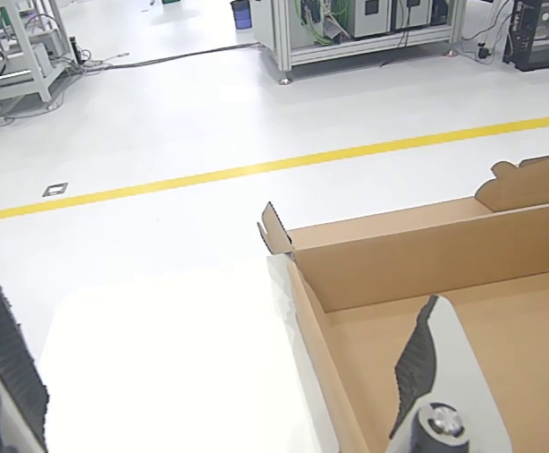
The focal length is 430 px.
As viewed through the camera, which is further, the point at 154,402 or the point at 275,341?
the point at 275,341

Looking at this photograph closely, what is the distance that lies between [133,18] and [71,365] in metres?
5.950

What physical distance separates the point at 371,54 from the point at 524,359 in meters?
3.232

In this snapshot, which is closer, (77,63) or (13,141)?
(13,141)

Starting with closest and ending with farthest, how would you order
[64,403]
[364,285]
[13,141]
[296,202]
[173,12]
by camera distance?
1. [64,403]
2. [364,285]
3. [296,202]
4. [13,141]
5. [173,12]

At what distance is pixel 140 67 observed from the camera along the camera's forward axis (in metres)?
3.709

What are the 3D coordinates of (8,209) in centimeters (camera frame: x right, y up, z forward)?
(-139.1, 10.6, 208.2)

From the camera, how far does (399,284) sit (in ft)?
1.349

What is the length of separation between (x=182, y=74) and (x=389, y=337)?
135.17 inches

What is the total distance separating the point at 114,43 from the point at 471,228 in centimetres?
495.2

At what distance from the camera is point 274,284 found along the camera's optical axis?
446 mm

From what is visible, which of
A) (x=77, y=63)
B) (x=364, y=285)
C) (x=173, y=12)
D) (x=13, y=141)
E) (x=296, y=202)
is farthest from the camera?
(x=173, y=12)

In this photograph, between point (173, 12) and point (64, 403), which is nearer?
point (64, 403)

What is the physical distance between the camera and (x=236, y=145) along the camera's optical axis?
93.41 inches

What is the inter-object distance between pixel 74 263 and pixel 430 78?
2326mm

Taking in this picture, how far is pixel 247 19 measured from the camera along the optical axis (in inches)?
171.66

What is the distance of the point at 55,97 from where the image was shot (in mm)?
3405

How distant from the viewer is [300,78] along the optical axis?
3062mm

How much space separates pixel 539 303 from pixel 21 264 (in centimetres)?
183.9

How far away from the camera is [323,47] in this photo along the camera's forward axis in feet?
9.777

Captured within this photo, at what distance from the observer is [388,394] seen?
0.330 m

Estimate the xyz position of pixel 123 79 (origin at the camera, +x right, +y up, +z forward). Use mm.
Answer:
(-1235, 1217, 3517)

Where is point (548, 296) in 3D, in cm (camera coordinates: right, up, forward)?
(24.2, -6.3, 40.7)
